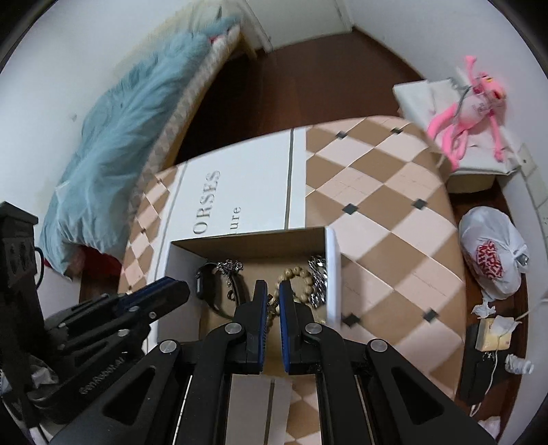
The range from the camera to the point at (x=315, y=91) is 1009 millimeters.
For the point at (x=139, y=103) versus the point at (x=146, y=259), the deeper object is the point at (x=139, y=103).
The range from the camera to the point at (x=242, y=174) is 312 millimeters.
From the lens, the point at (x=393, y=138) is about 232 millimeters away.
